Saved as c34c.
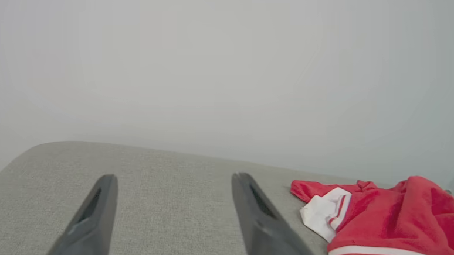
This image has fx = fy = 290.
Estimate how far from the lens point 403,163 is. approx. 0.803 meters
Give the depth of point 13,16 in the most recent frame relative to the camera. approx. 0.511 meters
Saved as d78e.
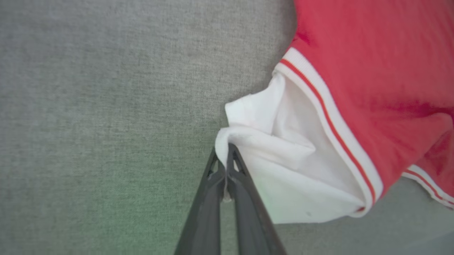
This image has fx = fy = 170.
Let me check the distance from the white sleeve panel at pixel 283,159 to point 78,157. approx. 0.116 meters
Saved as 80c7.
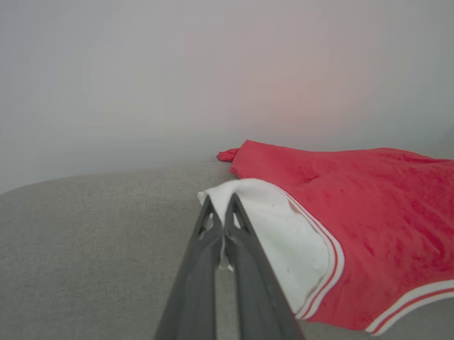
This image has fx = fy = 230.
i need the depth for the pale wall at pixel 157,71 approx. 0.339 meters
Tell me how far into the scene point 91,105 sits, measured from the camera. approx. 0.365 meters
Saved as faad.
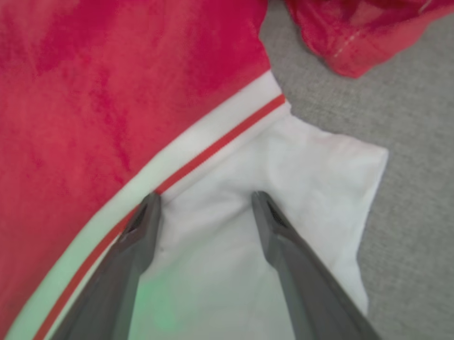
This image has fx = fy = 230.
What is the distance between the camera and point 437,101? approx. 0.110 meters
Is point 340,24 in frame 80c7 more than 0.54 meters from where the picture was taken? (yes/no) no
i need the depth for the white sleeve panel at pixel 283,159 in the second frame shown approx. 0.105 meters
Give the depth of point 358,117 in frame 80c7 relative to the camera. approx. 0.470 meters
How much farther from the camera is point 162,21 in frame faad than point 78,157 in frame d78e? 0.024 meters
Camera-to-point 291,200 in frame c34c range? approx. 0.447 meters
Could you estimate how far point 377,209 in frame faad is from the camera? approx. 0.099 meters
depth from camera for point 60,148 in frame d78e approx. 0.091 meters
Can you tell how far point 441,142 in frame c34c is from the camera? approx. 0.788 meters
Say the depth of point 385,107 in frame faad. approx. 0.107 meters
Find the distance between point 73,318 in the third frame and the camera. approx. 0.206 meters
